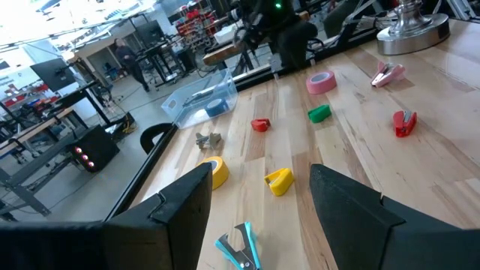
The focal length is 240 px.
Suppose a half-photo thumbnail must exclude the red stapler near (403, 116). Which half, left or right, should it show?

left

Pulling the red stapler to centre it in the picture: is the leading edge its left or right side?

left

